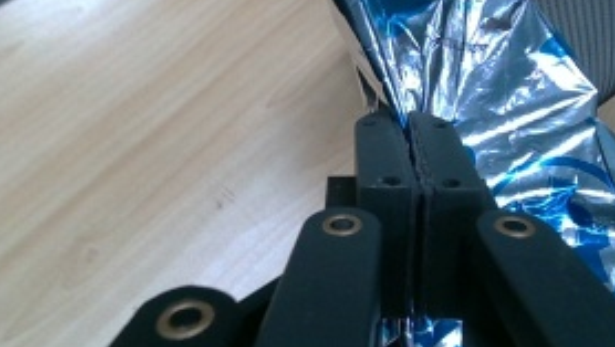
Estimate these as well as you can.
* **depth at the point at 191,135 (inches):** 14.4
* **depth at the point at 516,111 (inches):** 5.6
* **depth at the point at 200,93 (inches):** 15.0
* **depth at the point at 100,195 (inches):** 13.6
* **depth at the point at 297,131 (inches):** 14.6
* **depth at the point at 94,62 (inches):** 15.3
